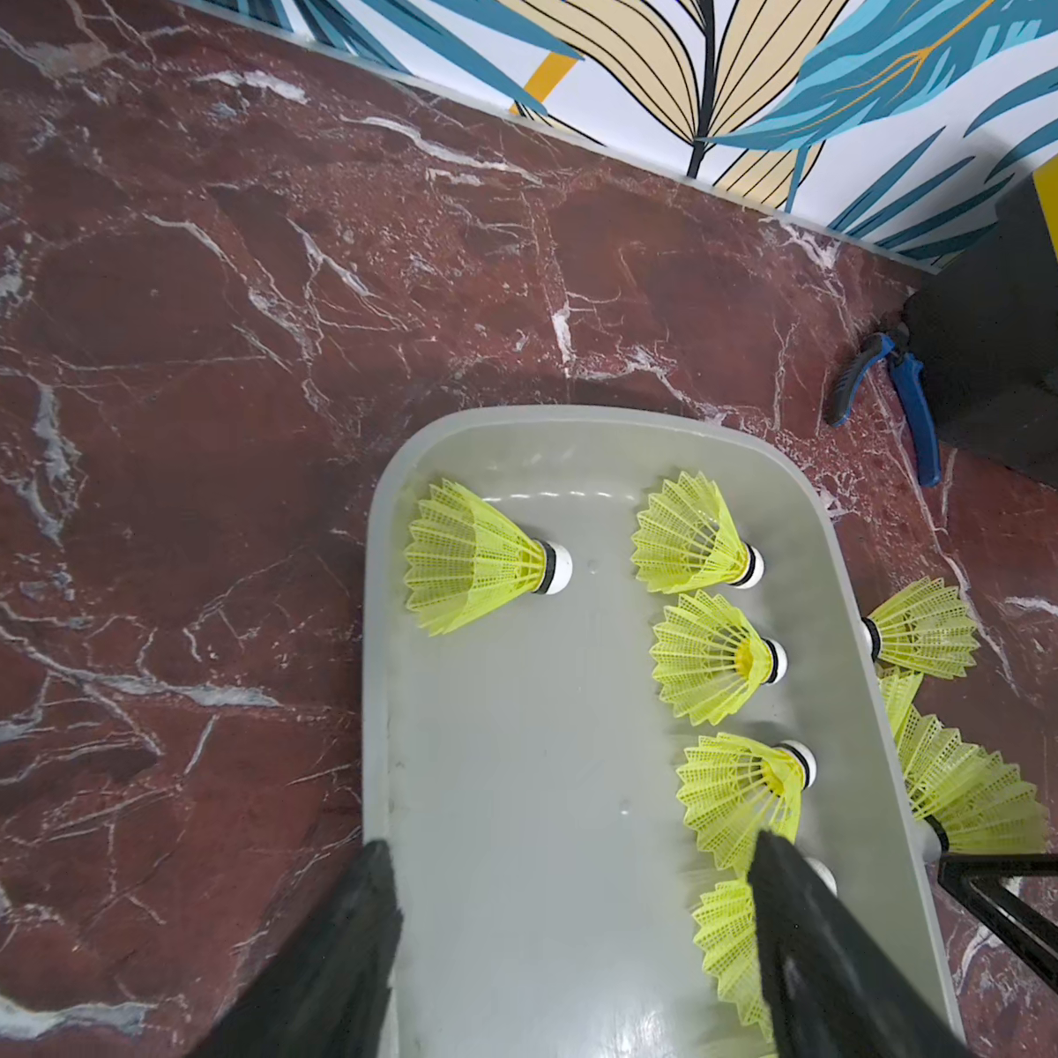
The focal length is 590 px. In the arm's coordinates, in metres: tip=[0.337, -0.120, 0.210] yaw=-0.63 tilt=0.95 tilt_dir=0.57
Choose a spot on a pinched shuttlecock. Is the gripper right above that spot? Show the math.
Pinched shuttlecock: pixel (713, 659)
Spot straight below the gripper: (372, 818)
Error right in the image ≈ 0.164 m
Error up in the image ≈ 0.071 m
Image right, in the arm's axes = (cos(yaw), sin(yaw)) = (cos(-0.63), sin(-0.63)) = (0.808, -0.589)
Image up, in the arm's axes = (-sin(yaw), cos(yaw)) = (0.589, 0.808)
Move = error right * image right + error up * image up = 0.164 * (0.808, -0.589) + 0.071 * (0.589, 0.808) = (0.174, -0.039) m
Goal = tip + move = (0.337, -0.120) + (0.174, -0.039) = (0.511, -0.159) m
Length of the move = sqrt(0.174^2 + (-0.039)^2) = 0.178 m
Lined up (within 0.02 m)? 0.178 >= 0.02, so no
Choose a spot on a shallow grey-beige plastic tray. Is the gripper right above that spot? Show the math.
Shallow grey-beige plastic tray: pixel (525, 740)
Spot straight below the gripper: (372, 818)
Error right in the image ≈ 0.067 m
Error up in the image ≈ 0.032 m
Image right, in the arm's axes = (cos(yaw), sin(yaw)) = (cos(-0.63), sin(-0.63)) = (0.808, -0.589)
Image up, in the arm's axes = (-sin(yaw), cos(yaw)) = (0.589, 0.808)
Move = error right * image right + error up * image up = 0.067 * (0.808, -0.589) + 0.032 * (0.589, 0.808) = (0.073, -0.014) m
Goal = tip + move = (0.337, -0.120) + (0.073, -0.014) = (0.410, -0.134) m
Length of the move = sqrt(0.073^2 + (-0.014)^2) = 0.074 m
Lined up (within 0.02 m)? 0.074 >= 0.02, so no
